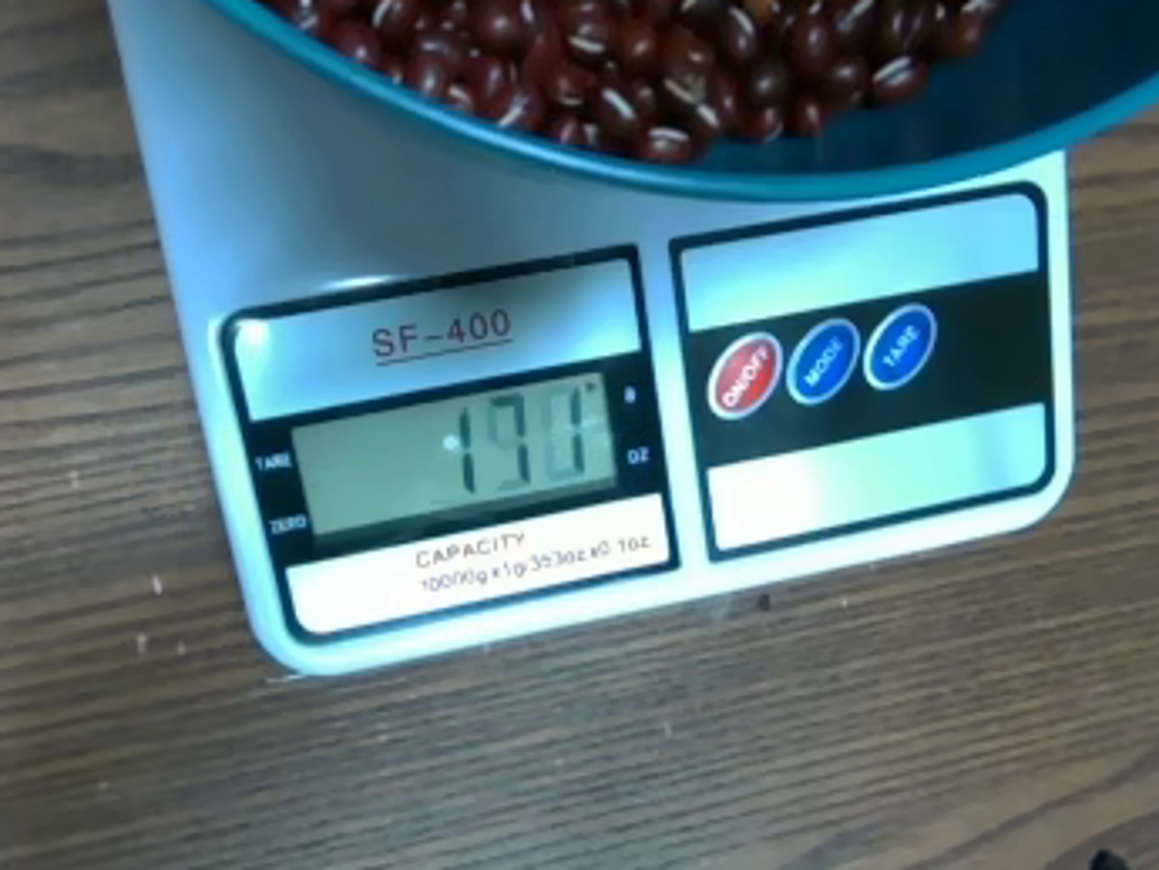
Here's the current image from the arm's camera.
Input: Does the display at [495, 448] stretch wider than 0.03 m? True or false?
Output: False
